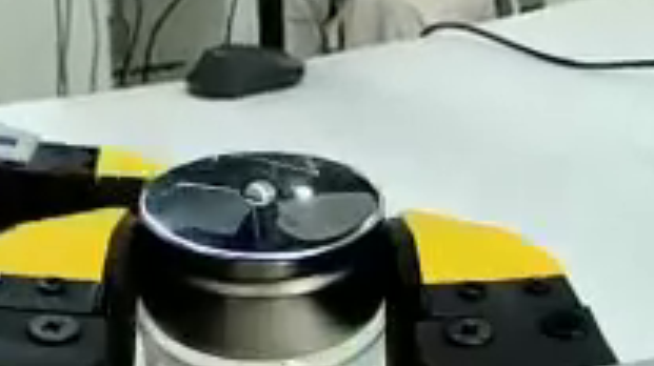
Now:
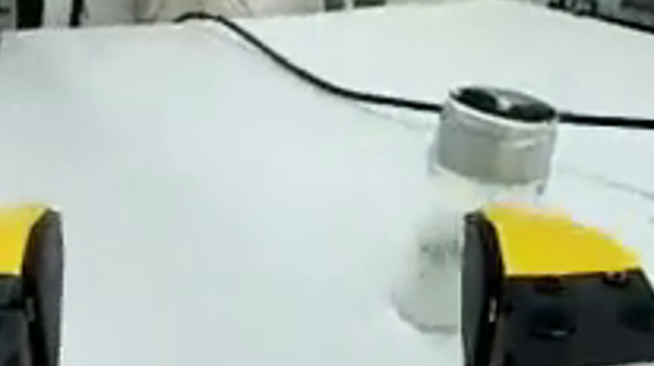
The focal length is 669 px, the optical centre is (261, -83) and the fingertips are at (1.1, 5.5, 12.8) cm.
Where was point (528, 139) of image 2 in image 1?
out of view
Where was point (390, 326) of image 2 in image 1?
out of view
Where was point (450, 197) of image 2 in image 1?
out of view
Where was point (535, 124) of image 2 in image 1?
out of view
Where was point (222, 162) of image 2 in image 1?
[529, 124]
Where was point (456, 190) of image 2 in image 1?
out of view
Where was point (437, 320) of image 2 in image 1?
out of view
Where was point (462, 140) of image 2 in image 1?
out of view
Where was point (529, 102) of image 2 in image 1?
out of view
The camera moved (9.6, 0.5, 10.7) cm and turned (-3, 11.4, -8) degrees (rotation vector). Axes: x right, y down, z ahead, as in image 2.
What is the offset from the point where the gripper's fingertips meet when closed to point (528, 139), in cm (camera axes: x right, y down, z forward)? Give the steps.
In image 1: out of view, so can't triangulate
Depth ≈ 20.5 cm
Right of the camera ≈ 9.1 cm
Down from the camera ≈ 7.5 cm
Offset = (right, down, depth) - fingertips = (9.1, 7.5, 20.5) - (1.1, 5.5, 12.8) = (8.0, 2.0, 7.7) cm
Between the fingers? no
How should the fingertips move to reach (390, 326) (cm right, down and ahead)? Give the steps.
In image 1: out of view, so can't triangulate
Depth ≈ 21.2 cm
Right of the camera ≈ 4.8 cm
Down from the camera ≈ 15.3 cm
Offset = (right, down, depth) - fingertips = (4.8, 15.3, 21.2) - (1.1, 5.5, 12.8) = (3.7, 9.8, 8.4) cm
Between the fingers? no
